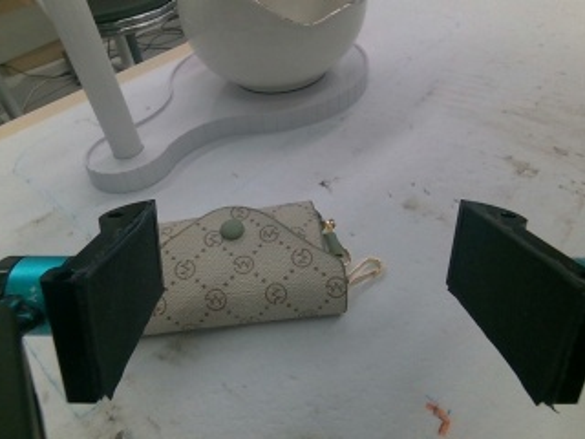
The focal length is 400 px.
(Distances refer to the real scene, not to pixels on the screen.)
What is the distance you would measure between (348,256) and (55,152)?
237 millimetres

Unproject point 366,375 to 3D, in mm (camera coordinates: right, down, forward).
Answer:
(29, 62, 157)

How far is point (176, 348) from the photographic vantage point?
0.558 ft

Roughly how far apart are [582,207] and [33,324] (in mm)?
248

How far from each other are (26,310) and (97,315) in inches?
0.60

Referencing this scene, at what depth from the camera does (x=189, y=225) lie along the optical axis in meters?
0.176

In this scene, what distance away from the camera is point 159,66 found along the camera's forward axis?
414mm

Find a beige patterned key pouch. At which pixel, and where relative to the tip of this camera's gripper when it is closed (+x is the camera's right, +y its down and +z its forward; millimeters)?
[249, 269], offset (-21, 13, 49)

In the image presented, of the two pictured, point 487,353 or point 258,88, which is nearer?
point 487,353

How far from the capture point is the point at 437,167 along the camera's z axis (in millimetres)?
247

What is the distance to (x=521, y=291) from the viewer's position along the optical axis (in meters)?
0.083

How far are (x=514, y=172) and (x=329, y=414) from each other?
0.583 feet

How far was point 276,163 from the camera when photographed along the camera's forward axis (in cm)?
26.1

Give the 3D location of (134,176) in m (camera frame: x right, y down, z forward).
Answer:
(-0.100, -0.027, 0.246)

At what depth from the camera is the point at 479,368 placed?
0.157 m

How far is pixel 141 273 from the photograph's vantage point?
91 mm

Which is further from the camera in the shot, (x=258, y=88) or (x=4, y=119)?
(x=4, y=119)
